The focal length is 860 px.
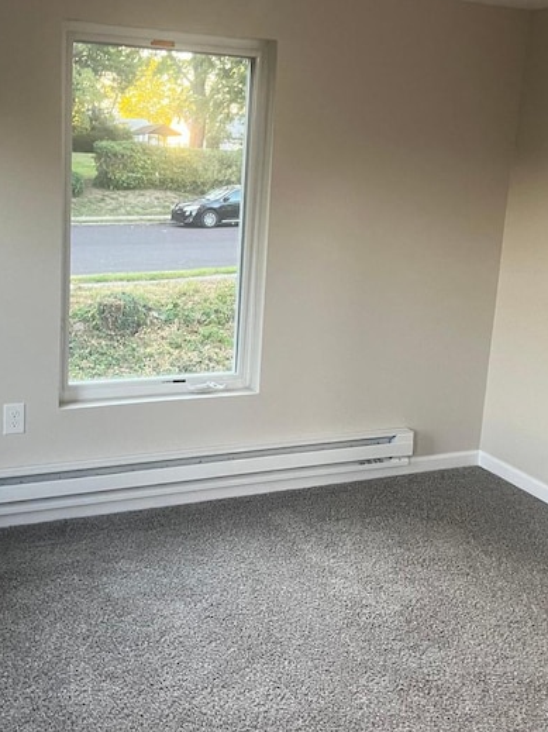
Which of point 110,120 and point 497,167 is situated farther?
point 497,167

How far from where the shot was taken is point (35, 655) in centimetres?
256

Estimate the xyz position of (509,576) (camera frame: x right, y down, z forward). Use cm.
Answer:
(86, 76, 322)

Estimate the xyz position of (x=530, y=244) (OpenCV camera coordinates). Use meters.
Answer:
(1.16, -0.55, 3.89)

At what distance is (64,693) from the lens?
240 centimetres

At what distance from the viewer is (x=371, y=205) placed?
367cm

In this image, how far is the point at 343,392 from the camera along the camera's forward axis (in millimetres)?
3852

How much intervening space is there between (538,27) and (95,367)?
242cm

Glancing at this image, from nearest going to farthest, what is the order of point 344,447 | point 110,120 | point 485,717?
point 485,717 → point 110,120 → point 344,447

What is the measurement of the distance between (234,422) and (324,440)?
1.40 feet

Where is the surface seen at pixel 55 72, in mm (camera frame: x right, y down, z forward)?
(-775, -1039, 2980)

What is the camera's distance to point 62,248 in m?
3.22

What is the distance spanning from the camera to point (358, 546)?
3.35 meters

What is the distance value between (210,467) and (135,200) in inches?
44.2

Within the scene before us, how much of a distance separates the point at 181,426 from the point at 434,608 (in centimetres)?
123

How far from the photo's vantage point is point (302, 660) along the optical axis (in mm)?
2634

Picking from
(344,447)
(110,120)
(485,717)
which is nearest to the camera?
(485,717)

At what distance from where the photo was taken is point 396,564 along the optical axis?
3.24 metres

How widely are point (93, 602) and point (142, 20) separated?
6.71 ft

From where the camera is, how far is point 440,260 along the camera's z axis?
12.8ft

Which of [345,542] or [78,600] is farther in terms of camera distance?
[345,542]

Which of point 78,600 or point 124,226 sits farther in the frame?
point 124,226

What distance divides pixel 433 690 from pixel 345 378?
1568 mm
